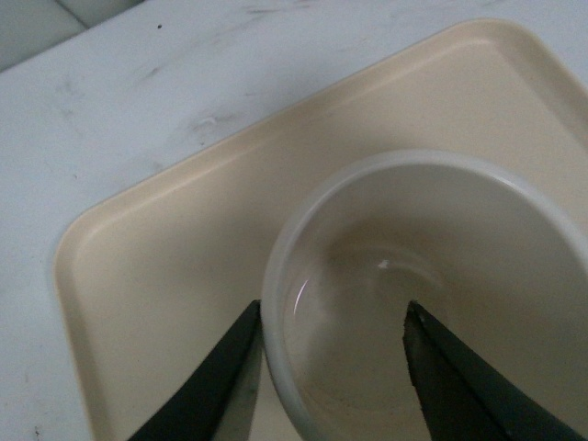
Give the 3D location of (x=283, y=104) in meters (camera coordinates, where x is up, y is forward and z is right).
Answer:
(0.074, 0.224, -0.006)

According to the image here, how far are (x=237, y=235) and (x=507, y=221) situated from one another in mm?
132

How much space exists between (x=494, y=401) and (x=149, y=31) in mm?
294

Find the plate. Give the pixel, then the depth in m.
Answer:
[164, 277], 0.199 m

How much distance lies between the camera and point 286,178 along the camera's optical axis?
20.8 cm

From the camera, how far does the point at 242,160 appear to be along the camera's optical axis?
215 millimetres

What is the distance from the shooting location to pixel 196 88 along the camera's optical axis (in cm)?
23.8

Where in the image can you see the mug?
[433,229]

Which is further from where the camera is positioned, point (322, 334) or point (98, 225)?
point (98, 225)

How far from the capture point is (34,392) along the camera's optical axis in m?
0.19

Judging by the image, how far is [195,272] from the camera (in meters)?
0.20

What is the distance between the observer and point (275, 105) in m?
0.23

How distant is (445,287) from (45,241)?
0.22 m

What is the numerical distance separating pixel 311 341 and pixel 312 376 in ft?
0.05

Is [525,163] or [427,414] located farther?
[525,163]

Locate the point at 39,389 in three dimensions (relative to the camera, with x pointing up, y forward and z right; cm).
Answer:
(-8.5, 19.0, -13.2)

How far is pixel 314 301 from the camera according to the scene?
0.18m

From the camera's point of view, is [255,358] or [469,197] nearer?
[255,358]

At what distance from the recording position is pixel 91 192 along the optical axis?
0.22m
